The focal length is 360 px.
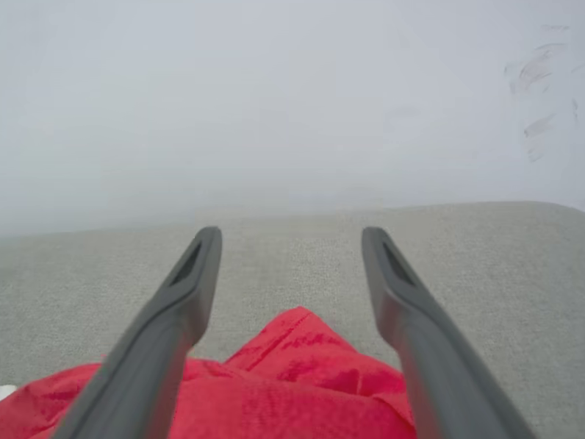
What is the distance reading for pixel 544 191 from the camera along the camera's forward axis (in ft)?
1.96

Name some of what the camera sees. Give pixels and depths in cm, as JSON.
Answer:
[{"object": "garment", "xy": [295, 412], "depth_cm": 18.2}]

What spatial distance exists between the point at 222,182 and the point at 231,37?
235mm

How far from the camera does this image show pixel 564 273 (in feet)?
1.03

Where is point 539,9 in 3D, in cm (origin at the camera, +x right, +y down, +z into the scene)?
(33.1, -28.1, 46.5)

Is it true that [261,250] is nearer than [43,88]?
Yes

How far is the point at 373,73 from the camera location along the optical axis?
0.52 metres

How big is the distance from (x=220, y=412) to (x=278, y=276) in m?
0.17

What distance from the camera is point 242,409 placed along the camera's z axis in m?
0.18

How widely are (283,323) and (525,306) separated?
194mm

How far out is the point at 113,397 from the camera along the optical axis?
5.9 cm

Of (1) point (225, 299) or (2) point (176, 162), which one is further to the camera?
(2) point (176, 162)

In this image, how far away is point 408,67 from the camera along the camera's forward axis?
1.688 feet

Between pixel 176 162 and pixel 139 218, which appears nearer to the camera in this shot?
pixel 176 162

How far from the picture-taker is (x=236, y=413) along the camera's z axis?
18.0cm

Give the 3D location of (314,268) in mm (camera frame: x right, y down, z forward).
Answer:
(21, 47, 350)

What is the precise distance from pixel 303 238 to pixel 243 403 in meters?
0.23

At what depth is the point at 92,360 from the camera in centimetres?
28.1
